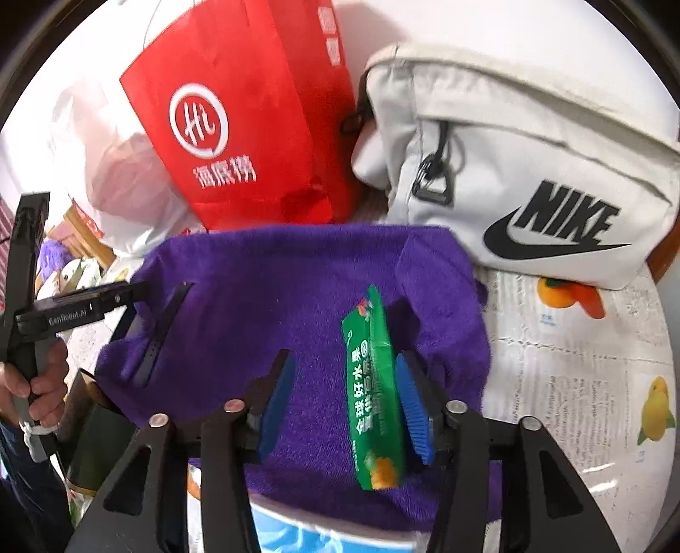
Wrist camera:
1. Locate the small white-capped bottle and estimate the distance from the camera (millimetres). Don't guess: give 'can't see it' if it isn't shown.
can't see it
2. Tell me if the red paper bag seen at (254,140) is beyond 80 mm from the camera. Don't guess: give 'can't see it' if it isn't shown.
yep
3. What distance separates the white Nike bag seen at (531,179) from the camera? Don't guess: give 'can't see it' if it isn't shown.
133 mm
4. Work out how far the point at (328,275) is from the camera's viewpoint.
234 mm
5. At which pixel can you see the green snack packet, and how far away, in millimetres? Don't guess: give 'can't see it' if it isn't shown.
(373,391), 130 mm
